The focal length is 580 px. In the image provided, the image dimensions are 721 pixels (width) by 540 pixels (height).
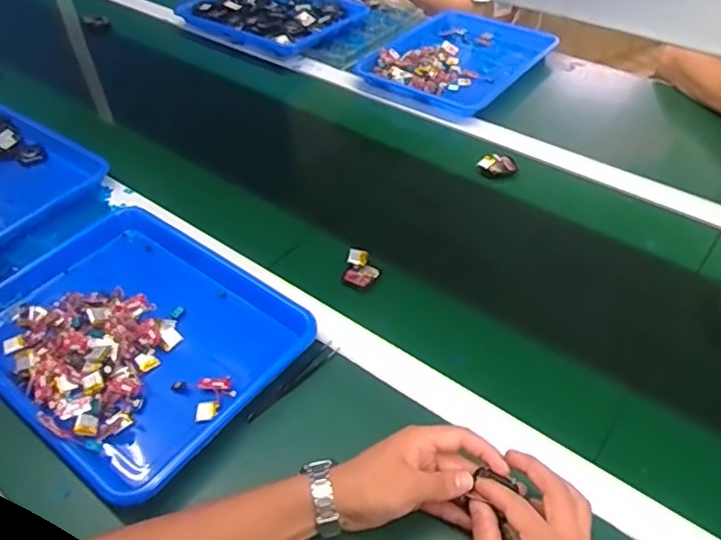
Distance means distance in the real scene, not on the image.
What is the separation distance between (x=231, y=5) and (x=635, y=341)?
111.3 cm

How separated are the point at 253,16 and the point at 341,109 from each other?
0.800ft

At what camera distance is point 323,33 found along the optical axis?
1.049 metres

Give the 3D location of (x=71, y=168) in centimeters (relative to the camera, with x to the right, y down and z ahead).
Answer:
(-38.9, -13.6, 79.2)

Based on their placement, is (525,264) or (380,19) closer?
(380,19)

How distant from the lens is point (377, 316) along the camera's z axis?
2.123 ft

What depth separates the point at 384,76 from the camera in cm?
94.9

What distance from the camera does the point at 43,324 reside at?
1.997ft

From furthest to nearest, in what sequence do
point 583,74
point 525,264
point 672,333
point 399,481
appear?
point 525,264 > point 672,333 > point 583,74 > point 399,481

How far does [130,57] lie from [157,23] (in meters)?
0.125

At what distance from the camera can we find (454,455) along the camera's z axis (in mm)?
452

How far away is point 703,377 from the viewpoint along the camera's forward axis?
120.8cm

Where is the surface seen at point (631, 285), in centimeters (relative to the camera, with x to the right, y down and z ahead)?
(61.7, 3.5, 130.5)

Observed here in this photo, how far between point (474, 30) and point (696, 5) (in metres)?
0.881

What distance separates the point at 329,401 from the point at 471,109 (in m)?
0.519

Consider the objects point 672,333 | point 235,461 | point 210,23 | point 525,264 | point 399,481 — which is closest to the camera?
point 399,481

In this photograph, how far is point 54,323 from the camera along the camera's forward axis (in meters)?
0.612

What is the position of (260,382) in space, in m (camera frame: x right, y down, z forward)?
(-0.093, 0.106, 0.542)

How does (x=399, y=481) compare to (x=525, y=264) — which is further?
(x=525, y=264)

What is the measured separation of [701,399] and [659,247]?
0.653m

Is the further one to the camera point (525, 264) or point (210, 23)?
point (525, 264)

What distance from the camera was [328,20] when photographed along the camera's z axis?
1.090 meters

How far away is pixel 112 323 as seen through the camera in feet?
1.944
